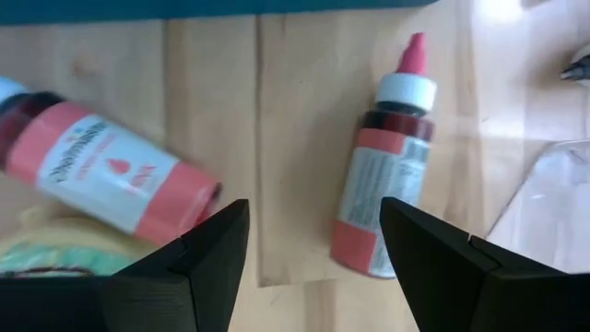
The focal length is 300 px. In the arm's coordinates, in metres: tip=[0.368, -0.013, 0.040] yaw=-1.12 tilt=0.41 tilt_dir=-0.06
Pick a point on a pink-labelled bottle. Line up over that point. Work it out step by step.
Pink-labelled bottle: at (70, 152)
Going straight down, the gripper lands at: (295, 199)
Gap right in the image ≈ -0.087 m
Gap up in the image ≈ 0.022 m
Image right, in the arm's axes = (cos(yaw), sin(yaw)) = (cos(-1.12), sin(-1.12)) = (0.436, -0.900)
Image up, in the arm's axes = (-sin(yaw), cos(yaw)) = (0.900, 0.436)
Move = gap right · image right + gap up · image up = -0.087 · (0.436, -0.900) + 0.022 · (0.900, 0.436) = (-0.018, 0.088) m
Target = tip + move = (0.368, -0.013) + (-0.018, 0.088) = (0.350, 0.075) m
Length of the move = √((-0.018)² + 0.088²) = 0.090 m
Already lined up (within 0.02 m)? 0.090 ≥ 0.02, so no
